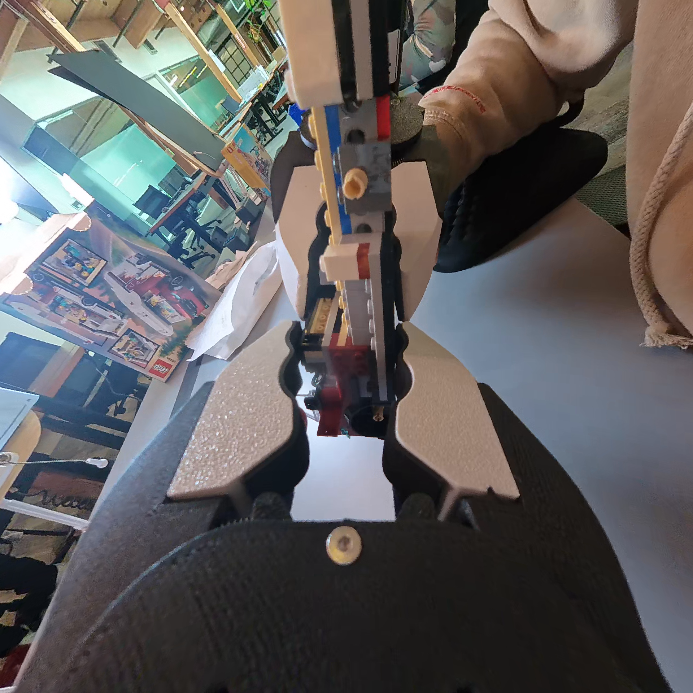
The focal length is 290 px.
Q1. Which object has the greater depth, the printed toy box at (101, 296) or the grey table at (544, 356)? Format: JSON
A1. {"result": "printed toy box"}

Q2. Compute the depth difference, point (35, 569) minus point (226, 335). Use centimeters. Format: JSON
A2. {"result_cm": 98.6}

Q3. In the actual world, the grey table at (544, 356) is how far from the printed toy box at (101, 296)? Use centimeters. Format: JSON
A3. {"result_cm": 64.2}

